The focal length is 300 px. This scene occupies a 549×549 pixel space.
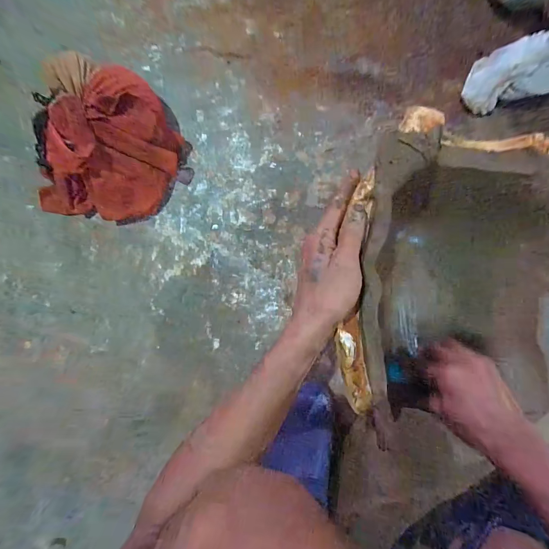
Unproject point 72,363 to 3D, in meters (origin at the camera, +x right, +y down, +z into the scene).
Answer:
(-0.334, 0.146, 0.495)

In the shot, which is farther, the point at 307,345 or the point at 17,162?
the point at 17,162

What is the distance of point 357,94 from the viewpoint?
483 millimetres

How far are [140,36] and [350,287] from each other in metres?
0.517

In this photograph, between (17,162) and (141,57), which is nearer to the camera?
(141,57)

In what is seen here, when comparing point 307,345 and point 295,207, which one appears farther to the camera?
point 295,207

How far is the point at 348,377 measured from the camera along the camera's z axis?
32.7cm

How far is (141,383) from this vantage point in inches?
19.83

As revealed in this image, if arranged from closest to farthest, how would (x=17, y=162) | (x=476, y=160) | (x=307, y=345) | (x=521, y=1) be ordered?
1. (x=307, y=345)
2. (x=476, y=160)
3. (x=521, y=1)
4. (x=17, y=162)

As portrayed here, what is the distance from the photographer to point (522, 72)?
1.380ft

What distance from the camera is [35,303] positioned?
0.503 meters

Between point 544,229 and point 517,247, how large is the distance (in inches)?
1.32

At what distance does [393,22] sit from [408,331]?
1.595 ft

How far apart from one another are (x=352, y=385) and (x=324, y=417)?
0.142 metres

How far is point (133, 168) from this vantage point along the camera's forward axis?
0.436 metres

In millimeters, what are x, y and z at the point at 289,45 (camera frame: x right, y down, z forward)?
(23, -366, 480)

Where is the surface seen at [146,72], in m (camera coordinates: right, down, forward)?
(-0.204, -0.323, 0.479)

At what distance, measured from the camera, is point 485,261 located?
0.412 m

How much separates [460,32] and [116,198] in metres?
0.600

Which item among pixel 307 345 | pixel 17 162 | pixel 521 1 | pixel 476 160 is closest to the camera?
pixel 307 345

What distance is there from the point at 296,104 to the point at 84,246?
1.345 feet

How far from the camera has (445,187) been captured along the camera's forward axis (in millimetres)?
408

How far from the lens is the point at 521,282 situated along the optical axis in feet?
1.268
